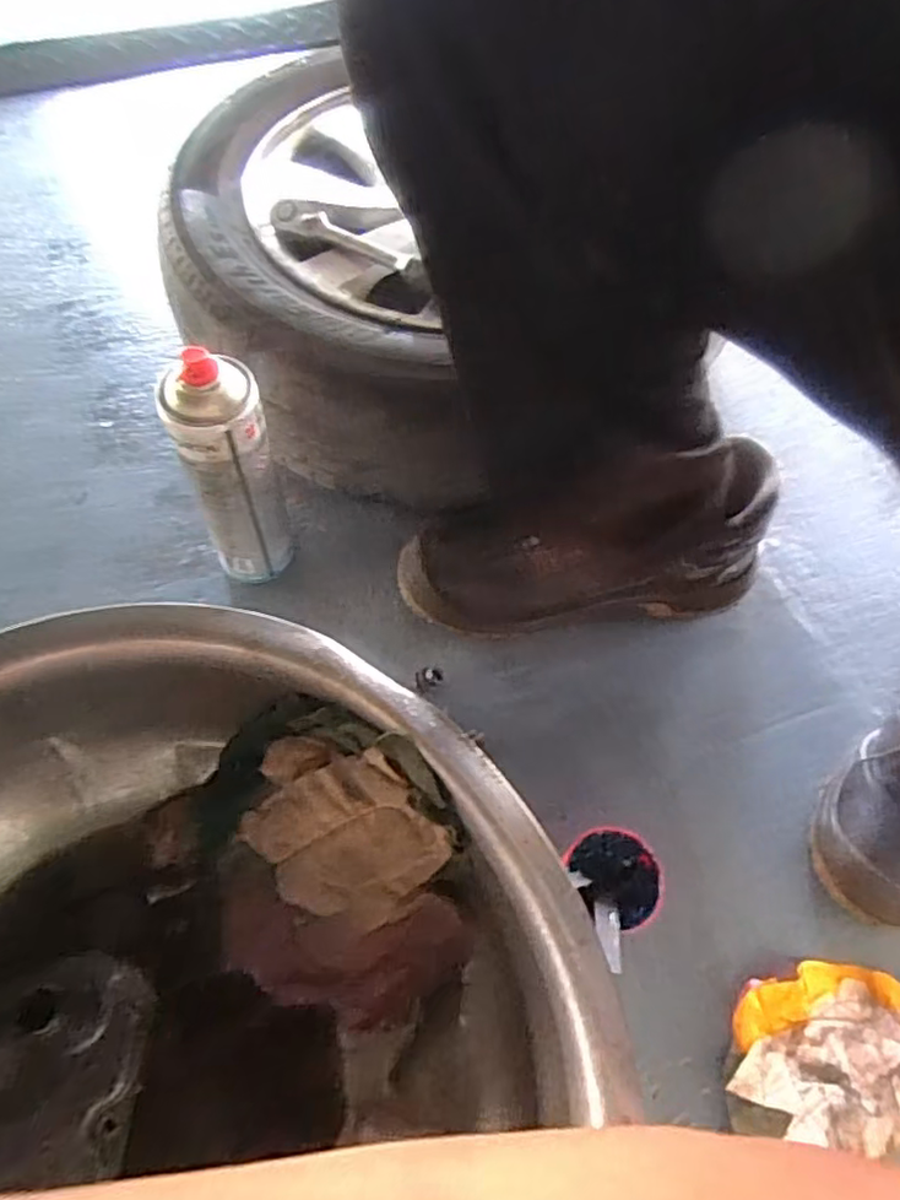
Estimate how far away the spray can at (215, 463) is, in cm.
56.1
